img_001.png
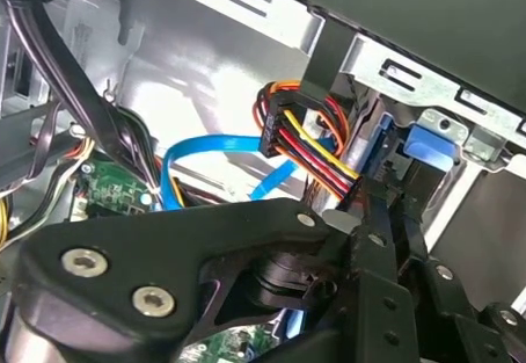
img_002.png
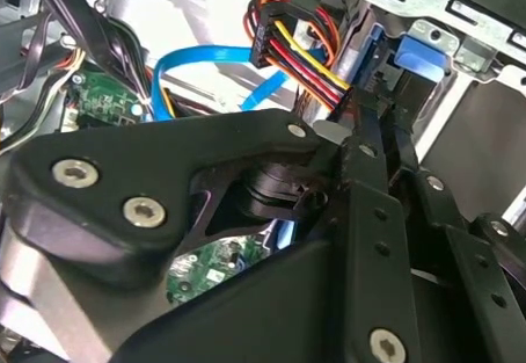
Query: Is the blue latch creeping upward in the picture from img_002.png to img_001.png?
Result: No
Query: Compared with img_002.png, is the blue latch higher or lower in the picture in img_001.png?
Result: Lower
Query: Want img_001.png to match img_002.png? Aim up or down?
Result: Down
